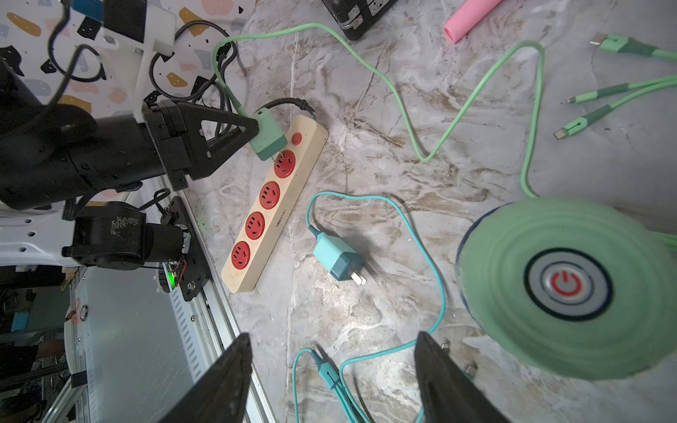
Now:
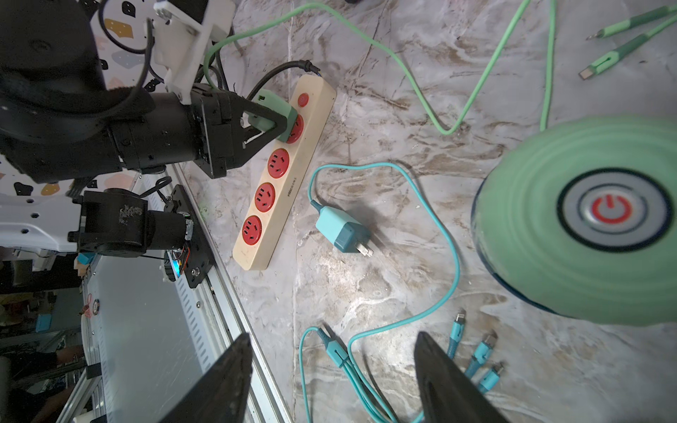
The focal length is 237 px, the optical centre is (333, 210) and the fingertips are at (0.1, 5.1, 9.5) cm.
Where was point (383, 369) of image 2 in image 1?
[372, 392]
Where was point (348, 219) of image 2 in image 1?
[344, 248]
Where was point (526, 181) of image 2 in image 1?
[501, 248]
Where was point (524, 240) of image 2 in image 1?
[496, 296]
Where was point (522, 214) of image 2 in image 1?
[496, 275]
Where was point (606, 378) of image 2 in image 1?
[571, 411]
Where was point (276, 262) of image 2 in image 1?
[271, 282]
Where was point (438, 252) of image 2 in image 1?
[426, 284]
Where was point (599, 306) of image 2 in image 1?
[555, 364]
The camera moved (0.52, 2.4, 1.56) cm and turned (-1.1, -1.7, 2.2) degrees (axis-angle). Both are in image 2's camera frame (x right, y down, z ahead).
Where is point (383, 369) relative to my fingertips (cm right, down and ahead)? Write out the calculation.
In image 1: (372, 392)
Lens distortion: small, but non-square pixels can throw off triangulation
Depth ~ 22.9 cm
Right of the camera ~ 4.8 cm
Down from the camera ~ 14.4 cm
From the fingertips = (right, down, depth) - fingertips = (4.8, 14.4, 22.9) - (0.1, 5.1, 9.5) = (4.7, 9.3, 13.4) cm
Between the fingers? no
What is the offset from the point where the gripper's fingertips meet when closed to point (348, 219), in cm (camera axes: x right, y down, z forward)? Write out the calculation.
In image 1: (344, 248)
Lens distortion: small, but non-square pixels can throw off triangulation
Depth ~ 24.1 cm
Right of the camera = (x - centre x) * depth / focal length = (348 - 333) * 24.1 / 237 = 1.5 cm
Down from the camera = (y - centre y) * depth / focal length = (219 - 210) * 24.1 / 237 = 0.9 cm
From the fingertips = (right, down, depth) - fingertips = (1.5, 0.9, 24.1) - (0.1, 5.1, 9.5) = (1.4, -4.2, 14.6) cm
Between the fingers? no
